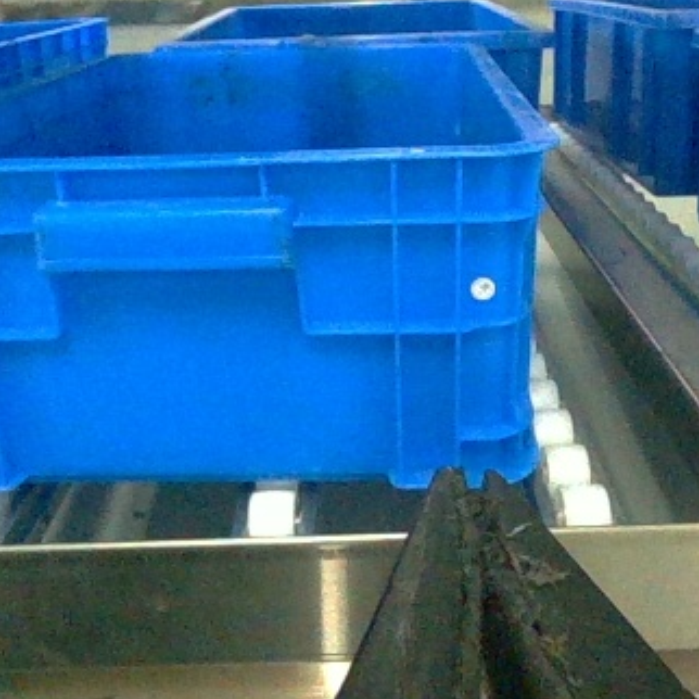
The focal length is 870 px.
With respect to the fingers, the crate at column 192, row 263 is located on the left.
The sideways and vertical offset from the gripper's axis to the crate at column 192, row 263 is 3.4 inches left and 3.5 inches down.
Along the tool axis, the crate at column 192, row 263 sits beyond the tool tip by 9.1 inches.
